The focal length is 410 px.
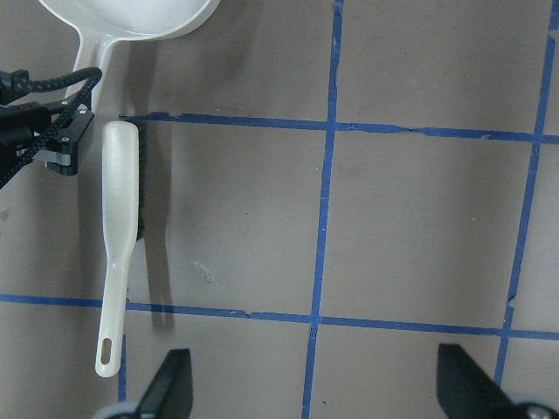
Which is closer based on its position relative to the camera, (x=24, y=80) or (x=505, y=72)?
(x=24, y=80)

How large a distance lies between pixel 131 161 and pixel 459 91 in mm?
374

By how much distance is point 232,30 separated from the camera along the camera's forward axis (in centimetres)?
45.9

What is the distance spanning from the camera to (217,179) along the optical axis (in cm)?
48.7

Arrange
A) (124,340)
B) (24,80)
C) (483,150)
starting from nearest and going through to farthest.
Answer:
(24,80) < (483,150) < (124,340)

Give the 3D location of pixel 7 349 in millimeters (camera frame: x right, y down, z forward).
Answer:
(-364, 186, 536)

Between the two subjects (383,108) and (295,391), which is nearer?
(383,108)

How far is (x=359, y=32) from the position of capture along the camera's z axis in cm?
45.4

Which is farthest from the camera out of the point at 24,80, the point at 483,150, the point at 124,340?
the point at 124,340

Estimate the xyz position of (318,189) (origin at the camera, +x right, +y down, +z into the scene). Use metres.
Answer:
(0.044, -0.024, 0.485)

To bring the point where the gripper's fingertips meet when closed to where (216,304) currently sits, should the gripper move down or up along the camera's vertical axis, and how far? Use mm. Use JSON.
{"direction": "down", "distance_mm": 62}

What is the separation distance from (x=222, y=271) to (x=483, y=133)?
34.9 centimetres

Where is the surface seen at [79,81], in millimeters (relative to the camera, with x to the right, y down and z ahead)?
(-190, -120, 380)

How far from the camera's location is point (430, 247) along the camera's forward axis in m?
0.491

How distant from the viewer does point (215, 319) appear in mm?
517

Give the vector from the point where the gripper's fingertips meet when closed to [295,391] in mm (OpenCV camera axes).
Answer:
(7, 180, 369)

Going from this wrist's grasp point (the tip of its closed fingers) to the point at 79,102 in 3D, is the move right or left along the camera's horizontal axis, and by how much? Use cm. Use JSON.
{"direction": "left", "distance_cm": 19.2}

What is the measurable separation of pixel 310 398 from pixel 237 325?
5.42 inches

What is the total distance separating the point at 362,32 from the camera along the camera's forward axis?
45.4 centimetres

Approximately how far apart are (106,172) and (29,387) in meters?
0.335

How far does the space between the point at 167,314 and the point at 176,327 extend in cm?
2.1

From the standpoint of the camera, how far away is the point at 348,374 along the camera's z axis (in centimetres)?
52.3

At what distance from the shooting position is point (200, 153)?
1.585 feet

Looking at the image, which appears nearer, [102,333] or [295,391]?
[102,333]

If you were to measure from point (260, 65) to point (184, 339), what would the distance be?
0.352m

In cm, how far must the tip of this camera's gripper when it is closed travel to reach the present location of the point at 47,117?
31.7

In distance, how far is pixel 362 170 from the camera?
1.572 ft
